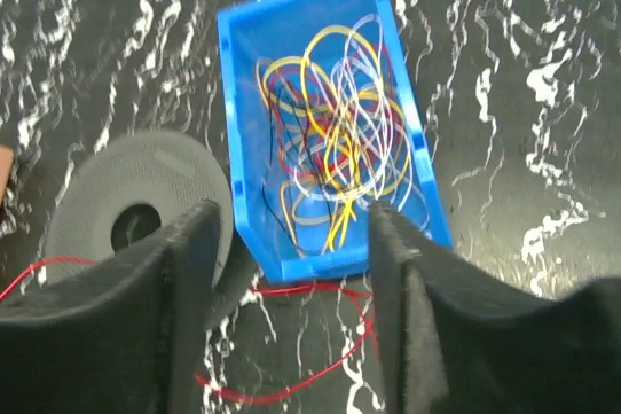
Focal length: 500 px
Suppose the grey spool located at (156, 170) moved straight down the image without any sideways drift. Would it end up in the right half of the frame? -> no
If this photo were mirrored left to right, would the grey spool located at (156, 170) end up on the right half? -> yes
